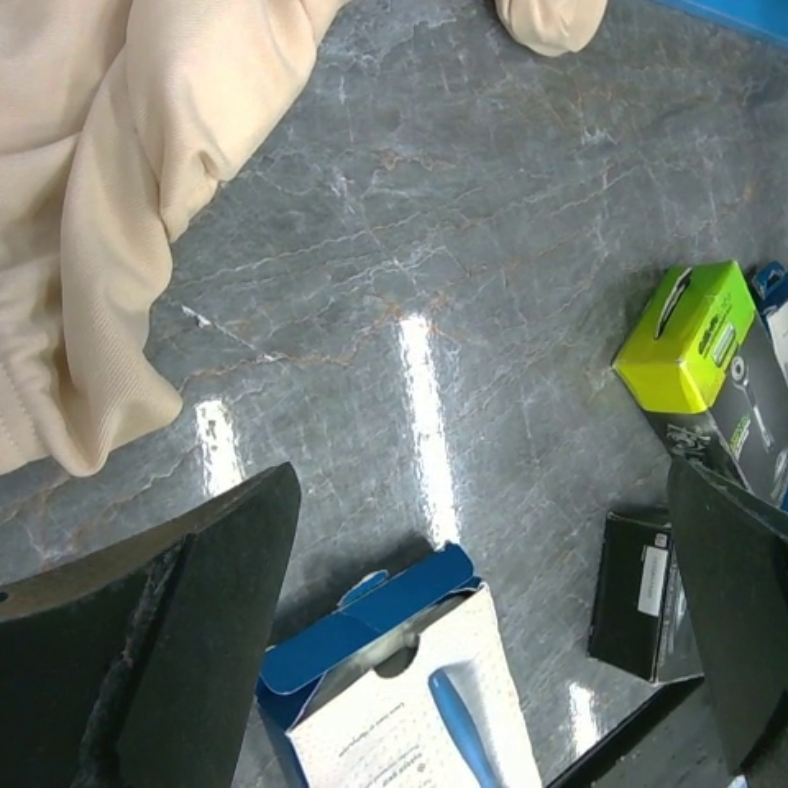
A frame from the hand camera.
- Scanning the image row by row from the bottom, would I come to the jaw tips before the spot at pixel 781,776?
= no
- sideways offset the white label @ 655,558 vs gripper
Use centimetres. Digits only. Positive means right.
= 10.6
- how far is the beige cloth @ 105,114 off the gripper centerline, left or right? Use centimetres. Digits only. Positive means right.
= -12.3
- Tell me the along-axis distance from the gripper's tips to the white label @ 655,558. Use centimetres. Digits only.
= 9.6
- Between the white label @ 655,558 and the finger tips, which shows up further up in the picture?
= the finger tips
